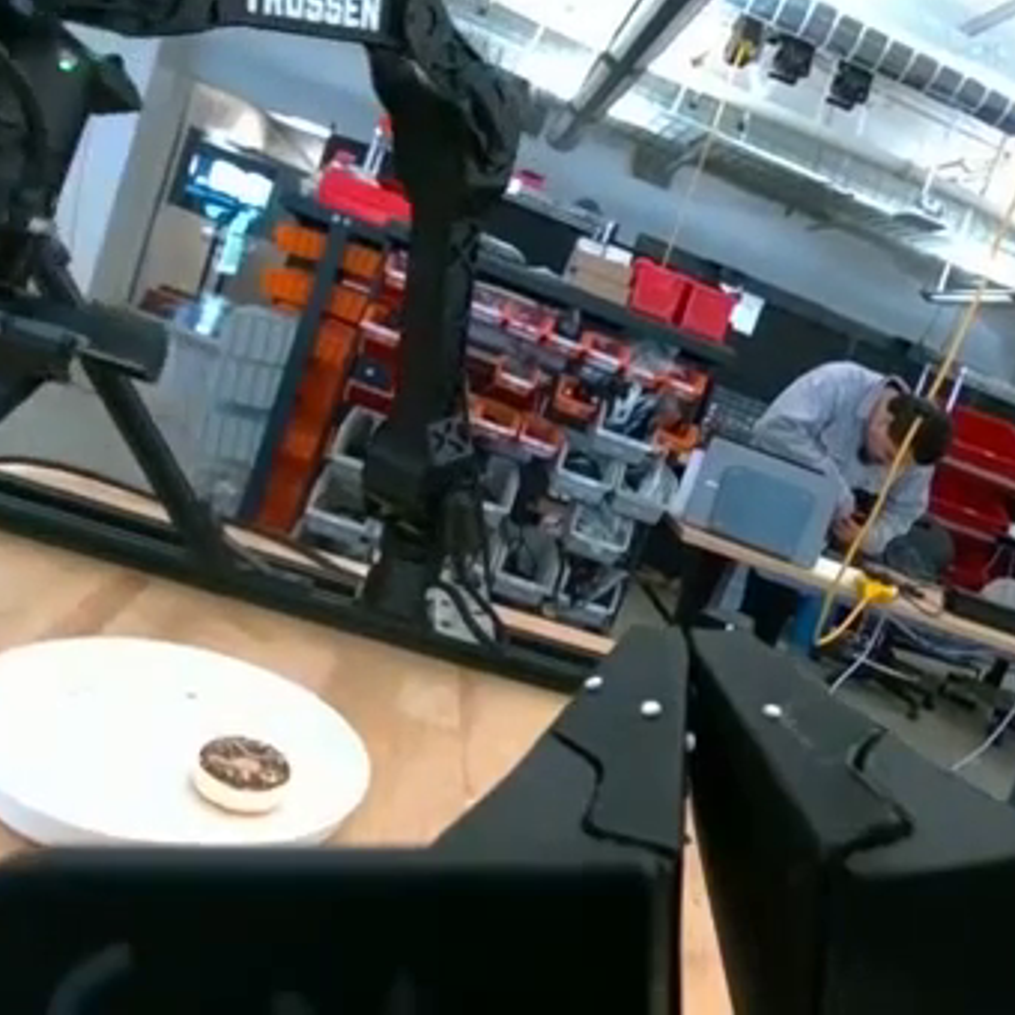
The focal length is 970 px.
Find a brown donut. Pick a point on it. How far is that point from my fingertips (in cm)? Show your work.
Where the fingertips would meet: pixel (680, 645), depth: about 10.9 cm
Brown donut: pixel (240, 762), depth: about 47.2 cm
Ahead = object depth - fingertip depth = 47.2 - 10.9 = 36.3 cm
Right of the fingertips: about -18.1 cm
Down from the fingertips: about 12.0 cm
Total distance = sqrt(ahead^2 + right^2 + down^2) = sqrt(36.3^2 + (-18.1)^2 + 12.0^2) = 42.3 cm
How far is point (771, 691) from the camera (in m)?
0.08
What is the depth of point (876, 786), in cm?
6.6
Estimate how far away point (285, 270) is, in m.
2.53
